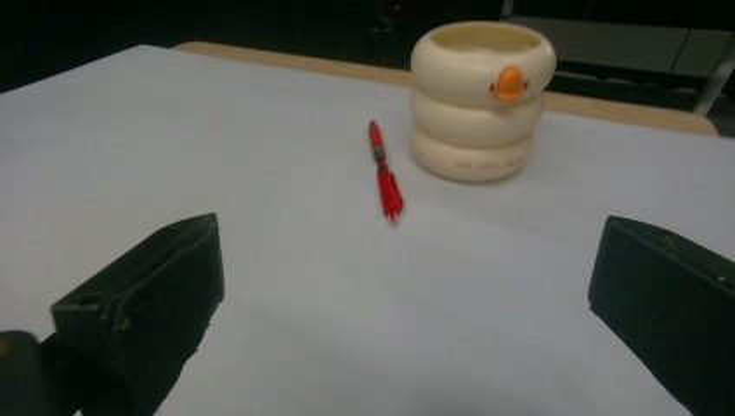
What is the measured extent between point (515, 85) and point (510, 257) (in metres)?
0.11

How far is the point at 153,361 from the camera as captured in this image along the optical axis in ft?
0.20

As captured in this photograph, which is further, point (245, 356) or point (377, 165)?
point (377, 165)

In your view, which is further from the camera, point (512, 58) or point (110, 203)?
point (110, 203)

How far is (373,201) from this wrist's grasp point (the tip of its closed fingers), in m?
0.18

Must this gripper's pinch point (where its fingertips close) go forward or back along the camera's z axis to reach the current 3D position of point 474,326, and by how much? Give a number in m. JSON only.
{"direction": "forward", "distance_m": 0.093}

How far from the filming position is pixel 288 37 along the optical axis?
156.3cm

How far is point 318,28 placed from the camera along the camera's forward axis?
5.059 ft

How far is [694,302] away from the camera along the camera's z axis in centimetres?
6.4

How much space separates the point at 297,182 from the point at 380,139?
87 mm

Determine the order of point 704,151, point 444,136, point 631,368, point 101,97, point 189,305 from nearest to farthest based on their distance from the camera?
point 189,305 < point 631,368 < point 444,136 < point 704,151 < point 101,97

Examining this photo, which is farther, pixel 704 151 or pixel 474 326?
pixel 704 151

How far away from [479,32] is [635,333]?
28.7 cm

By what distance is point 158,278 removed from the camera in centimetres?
6.2

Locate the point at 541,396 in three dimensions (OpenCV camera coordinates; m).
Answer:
(0.082, 0.089, 0.176)

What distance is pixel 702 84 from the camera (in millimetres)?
1439

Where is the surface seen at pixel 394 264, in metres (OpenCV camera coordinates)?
(0.018, 0.036, 0.242)

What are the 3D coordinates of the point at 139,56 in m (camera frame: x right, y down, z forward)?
(-0.358, -0.238, 0.589)

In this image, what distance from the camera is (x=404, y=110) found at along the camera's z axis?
40.8cm

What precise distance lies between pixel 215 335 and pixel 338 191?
0.14 meters

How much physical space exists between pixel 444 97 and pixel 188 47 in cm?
59.7

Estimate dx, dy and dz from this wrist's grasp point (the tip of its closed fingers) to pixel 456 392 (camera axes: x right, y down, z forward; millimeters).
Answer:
(34, 82, 67)

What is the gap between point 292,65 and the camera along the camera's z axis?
581 millimetres

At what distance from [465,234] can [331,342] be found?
0.12 m

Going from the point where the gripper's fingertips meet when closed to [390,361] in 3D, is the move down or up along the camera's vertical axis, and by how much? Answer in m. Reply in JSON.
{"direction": "down", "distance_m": 0.072}

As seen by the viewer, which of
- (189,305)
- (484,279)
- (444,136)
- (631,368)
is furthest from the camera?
(444,136)

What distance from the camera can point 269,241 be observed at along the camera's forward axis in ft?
0.86
